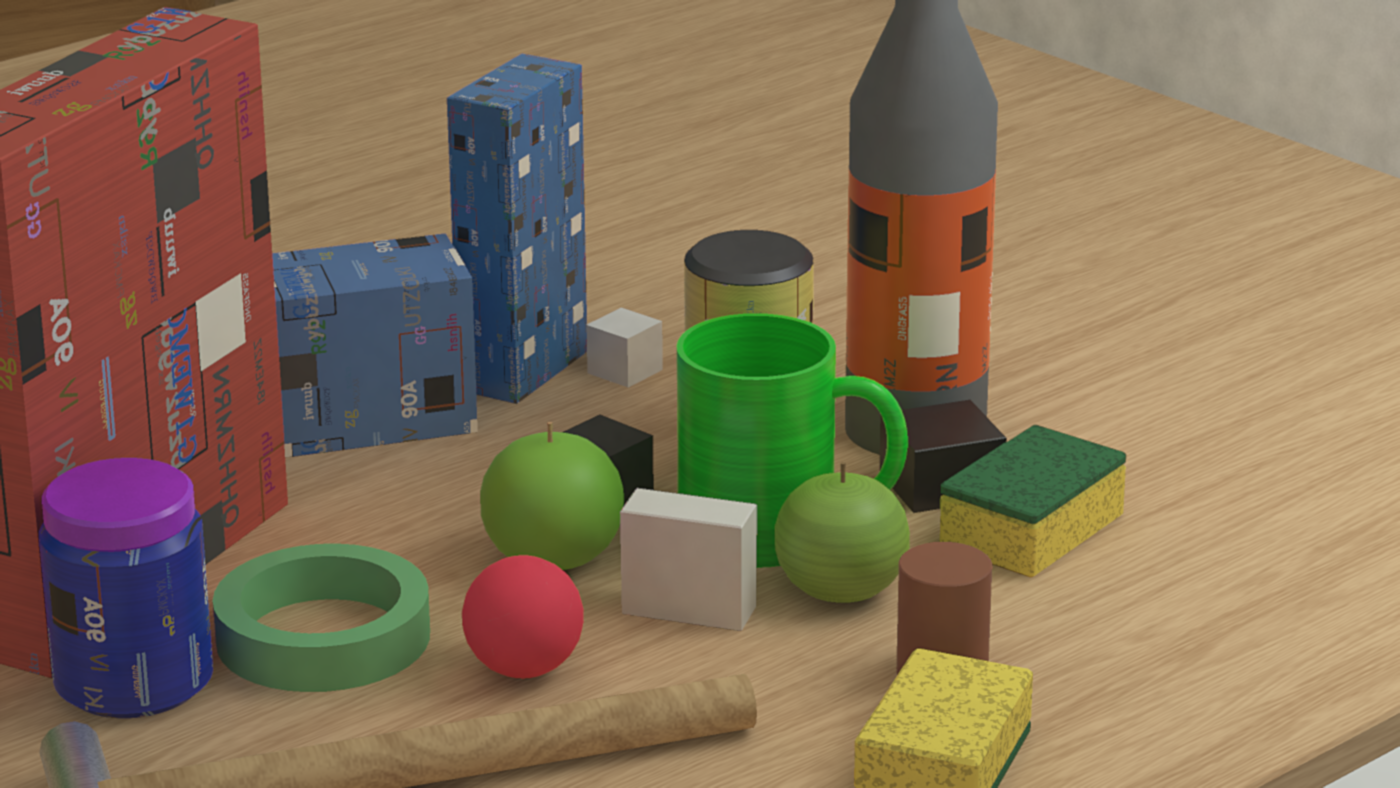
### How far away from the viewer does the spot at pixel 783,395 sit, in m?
1.66

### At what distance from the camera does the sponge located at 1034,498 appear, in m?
1.69

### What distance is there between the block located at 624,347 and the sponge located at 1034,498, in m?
0.29

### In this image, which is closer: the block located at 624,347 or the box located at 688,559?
box

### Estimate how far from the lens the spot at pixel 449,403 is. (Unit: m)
1.82

